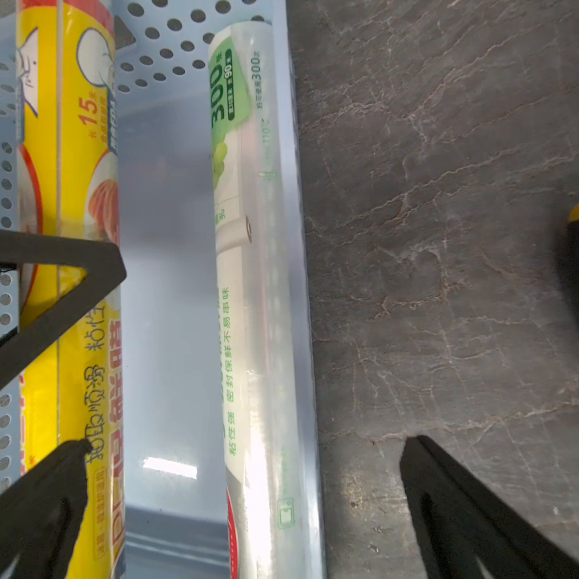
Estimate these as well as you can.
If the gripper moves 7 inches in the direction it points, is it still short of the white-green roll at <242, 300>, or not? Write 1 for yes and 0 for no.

0

